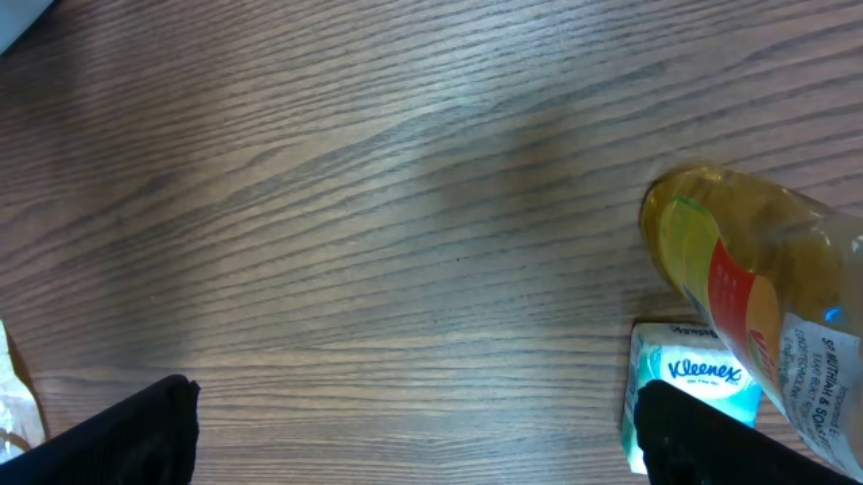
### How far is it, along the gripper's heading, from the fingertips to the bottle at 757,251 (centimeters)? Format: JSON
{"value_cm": 3.5}

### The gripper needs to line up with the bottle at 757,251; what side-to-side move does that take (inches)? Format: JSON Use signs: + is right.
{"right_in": 3.5}

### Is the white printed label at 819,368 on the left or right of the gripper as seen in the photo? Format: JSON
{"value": "right"}

